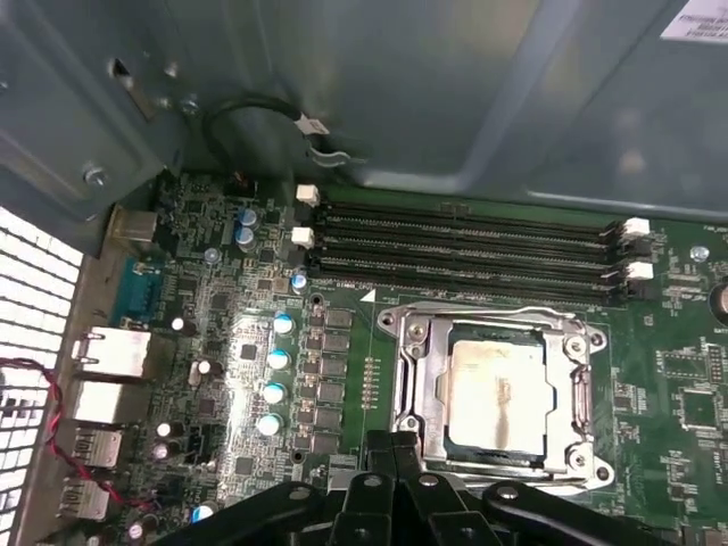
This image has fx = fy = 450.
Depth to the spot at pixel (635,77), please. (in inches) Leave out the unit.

5.3

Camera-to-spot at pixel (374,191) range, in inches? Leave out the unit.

8.5

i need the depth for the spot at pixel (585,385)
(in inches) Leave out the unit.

7.5

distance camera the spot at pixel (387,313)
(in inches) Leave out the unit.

7.9

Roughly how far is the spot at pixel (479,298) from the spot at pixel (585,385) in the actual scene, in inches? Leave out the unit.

2.2

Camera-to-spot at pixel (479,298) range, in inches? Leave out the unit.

8.0

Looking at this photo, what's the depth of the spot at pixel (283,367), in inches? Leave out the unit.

7.4

